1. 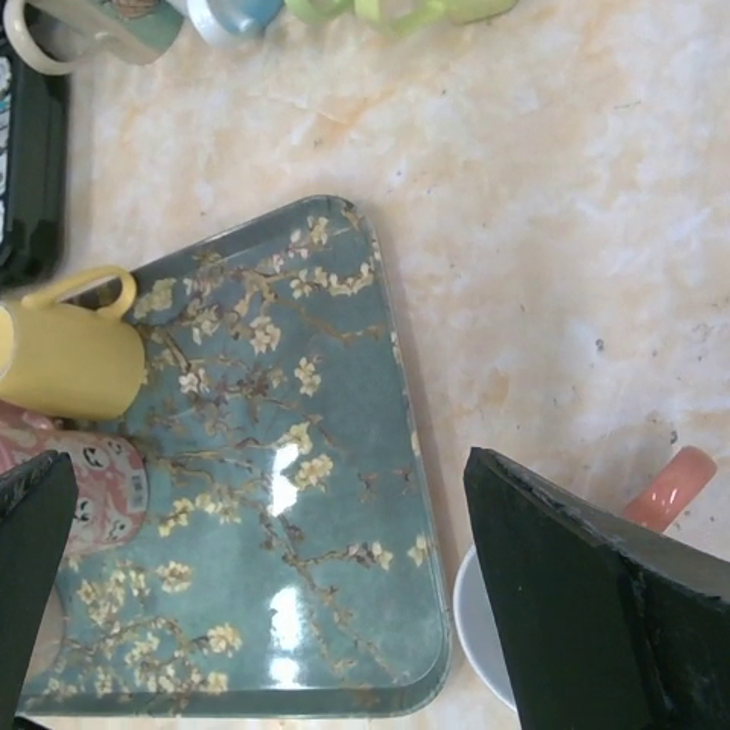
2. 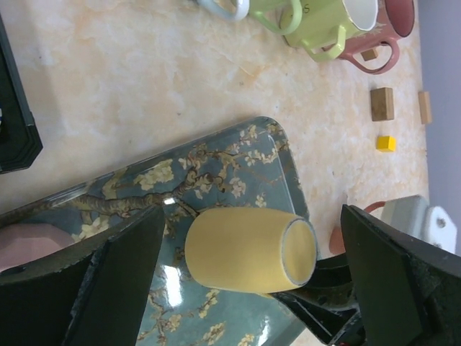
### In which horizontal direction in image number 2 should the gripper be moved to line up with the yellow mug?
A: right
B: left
A

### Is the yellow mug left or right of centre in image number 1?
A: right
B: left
B

